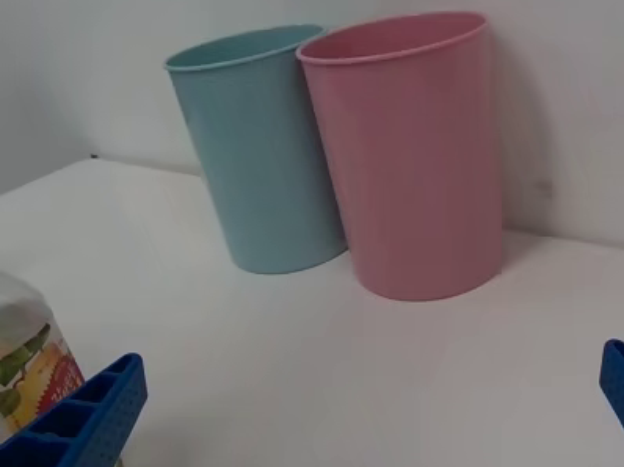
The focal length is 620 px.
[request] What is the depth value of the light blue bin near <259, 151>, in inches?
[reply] Approximately 22.8 inches
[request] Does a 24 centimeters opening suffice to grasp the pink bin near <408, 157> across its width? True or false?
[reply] True
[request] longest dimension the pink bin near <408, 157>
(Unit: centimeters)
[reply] Approximately 27.1 centimeters
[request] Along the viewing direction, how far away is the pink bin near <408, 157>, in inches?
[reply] Approximately 19.2 inches
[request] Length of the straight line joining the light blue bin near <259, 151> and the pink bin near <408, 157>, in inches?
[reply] Approximately 6.4 inches
